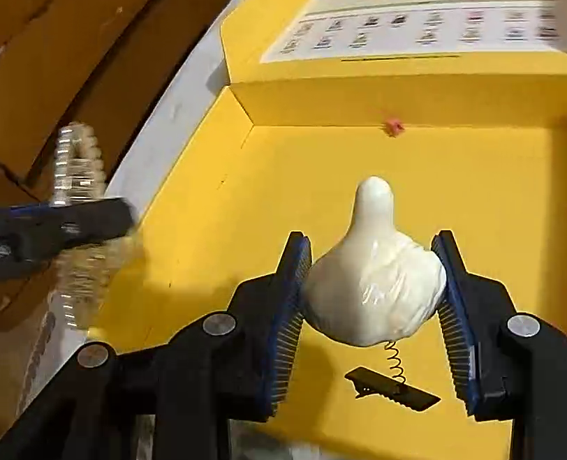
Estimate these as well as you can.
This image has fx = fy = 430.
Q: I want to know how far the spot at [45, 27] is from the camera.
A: roughly 793 mm
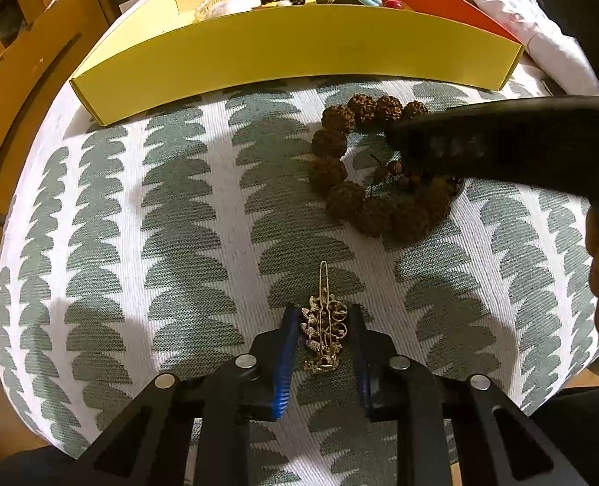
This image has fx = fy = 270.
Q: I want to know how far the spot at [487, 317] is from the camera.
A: roughly 117 mm
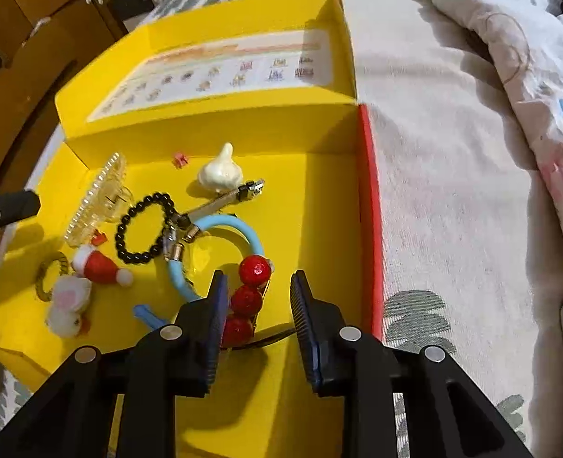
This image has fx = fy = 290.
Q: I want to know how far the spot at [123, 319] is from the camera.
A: roughly 195 mm
